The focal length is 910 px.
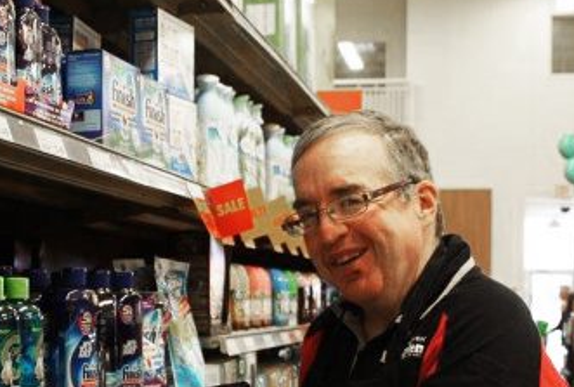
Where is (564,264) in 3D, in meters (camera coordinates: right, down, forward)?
(4.68, 1.21, 15.59)

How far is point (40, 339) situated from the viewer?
160 cm

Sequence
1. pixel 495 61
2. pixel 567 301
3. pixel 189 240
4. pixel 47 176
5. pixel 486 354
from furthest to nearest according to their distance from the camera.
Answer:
pixel 495 61 → pixel 567 301 → pixel 189 240 → pixel 47 176 → pixel 486 354

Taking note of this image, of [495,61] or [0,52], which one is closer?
[0,52]

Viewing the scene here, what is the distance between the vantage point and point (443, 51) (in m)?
14.2

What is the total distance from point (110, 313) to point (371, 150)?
69 centimetres

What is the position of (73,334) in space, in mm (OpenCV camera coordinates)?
(-417, 274, 1745)

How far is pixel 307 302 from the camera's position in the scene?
4.15 metres

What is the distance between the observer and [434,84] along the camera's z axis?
46.5 feet

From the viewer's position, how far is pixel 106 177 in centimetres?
199

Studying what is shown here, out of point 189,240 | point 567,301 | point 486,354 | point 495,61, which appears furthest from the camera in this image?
point 495,61

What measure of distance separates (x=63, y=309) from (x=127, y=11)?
1137 mm

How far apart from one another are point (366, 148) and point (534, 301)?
14160 millimetres

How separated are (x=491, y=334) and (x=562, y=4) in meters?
10.9

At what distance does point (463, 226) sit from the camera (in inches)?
538

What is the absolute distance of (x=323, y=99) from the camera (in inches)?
183

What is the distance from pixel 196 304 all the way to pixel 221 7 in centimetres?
86

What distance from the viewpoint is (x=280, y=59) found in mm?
3261

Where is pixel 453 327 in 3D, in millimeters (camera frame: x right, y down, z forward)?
(269, 217, 1479)

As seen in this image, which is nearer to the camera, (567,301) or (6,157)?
(6,157)

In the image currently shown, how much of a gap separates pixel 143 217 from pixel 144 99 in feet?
2.26

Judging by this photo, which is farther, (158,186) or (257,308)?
(257,308)

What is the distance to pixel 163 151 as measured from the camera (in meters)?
2.19
